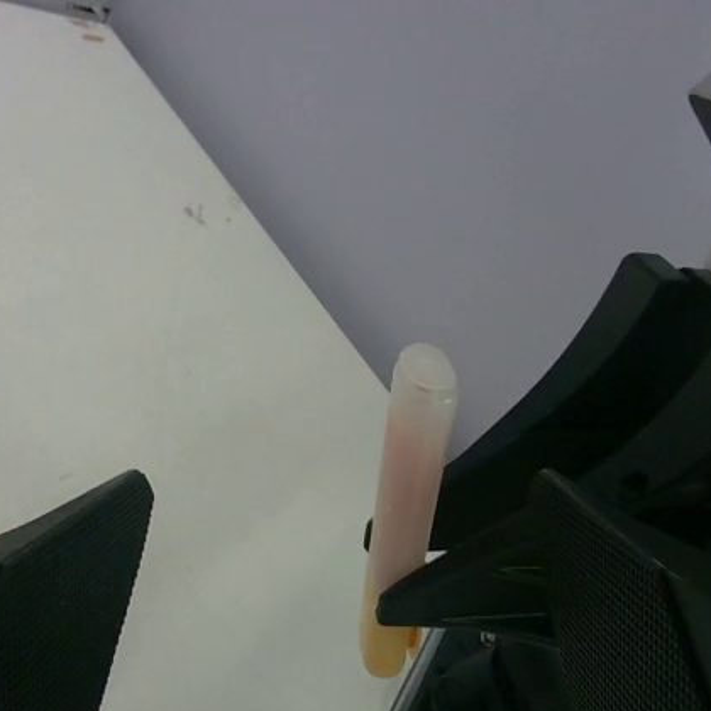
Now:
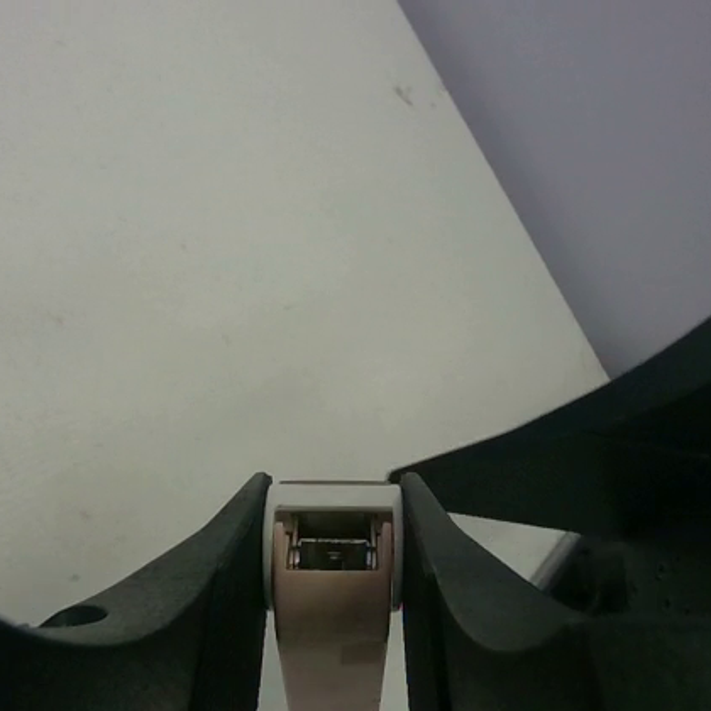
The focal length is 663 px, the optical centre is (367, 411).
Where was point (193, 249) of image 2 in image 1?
out of view
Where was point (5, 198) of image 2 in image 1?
out of view
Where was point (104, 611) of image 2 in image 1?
on the gripper
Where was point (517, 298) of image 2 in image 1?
[331, 396]
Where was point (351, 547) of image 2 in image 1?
moved
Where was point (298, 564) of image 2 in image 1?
moved
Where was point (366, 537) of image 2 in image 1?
moved
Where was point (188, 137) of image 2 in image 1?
out of view
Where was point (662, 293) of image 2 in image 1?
[475, 368]
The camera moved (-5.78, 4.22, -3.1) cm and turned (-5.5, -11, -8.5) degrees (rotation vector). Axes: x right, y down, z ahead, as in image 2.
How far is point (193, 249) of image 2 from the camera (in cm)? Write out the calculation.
Same point in image 1: out of view, so can't triangulate
Depth ≈ 42.4 cm
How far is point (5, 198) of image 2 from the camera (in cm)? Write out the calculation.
Same point in image 1: out of view, so can't triangulate
Depth ≈ 35.2 cm
